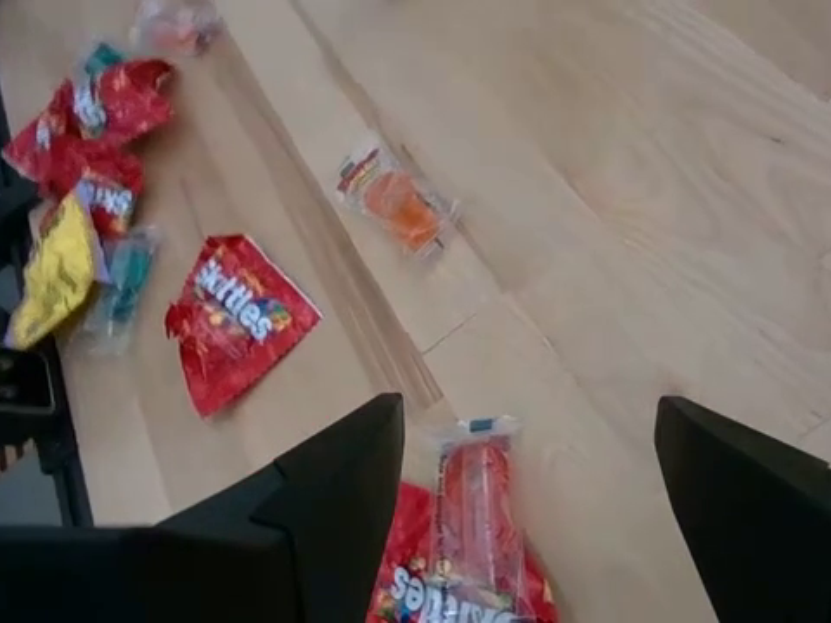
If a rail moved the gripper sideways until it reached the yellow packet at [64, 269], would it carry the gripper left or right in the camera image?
left
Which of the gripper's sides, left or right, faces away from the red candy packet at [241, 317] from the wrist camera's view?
right
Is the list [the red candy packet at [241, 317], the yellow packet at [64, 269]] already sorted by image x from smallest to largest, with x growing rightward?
no
